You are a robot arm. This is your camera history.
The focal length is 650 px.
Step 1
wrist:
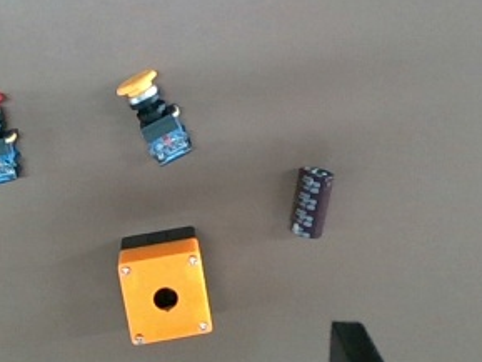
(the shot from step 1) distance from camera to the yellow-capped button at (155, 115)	57 cm
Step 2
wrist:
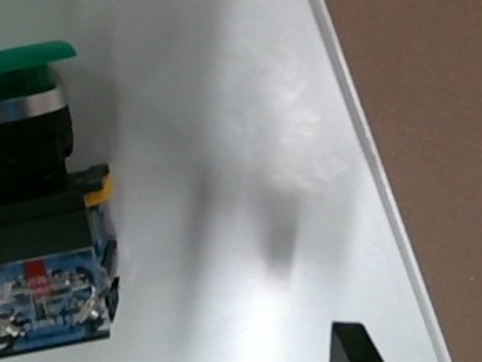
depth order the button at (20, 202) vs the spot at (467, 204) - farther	The spot at (467, 204)
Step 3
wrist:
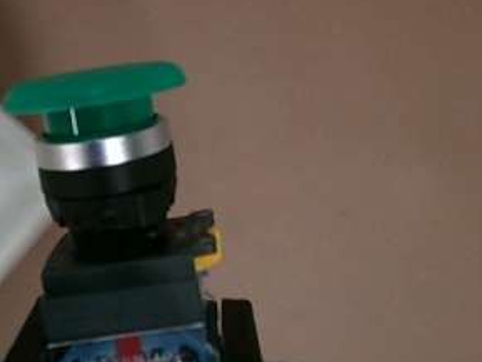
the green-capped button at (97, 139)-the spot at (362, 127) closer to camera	The green-capped button at (97, 139)
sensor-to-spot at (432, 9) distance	42 cm
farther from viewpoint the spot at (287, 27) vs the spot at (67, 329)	The spot at (287, 27)
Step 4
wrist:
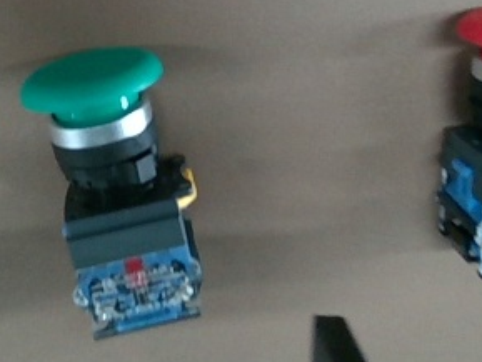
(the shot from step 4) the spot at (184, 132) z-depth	20 cm
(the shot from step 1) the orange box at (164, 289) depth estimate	59 cm
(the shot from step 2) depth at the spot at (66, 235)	16 cm
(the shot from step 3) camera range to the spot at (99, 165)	13 cm
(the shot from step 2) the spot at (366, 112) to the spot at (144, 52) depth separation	8 cm
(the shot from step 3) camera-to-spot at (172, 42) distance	39 cm
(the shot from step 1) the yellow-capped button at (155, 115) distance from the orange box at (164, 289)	16 cm
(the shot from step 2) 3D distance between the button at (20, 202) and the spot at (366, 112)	15 cm
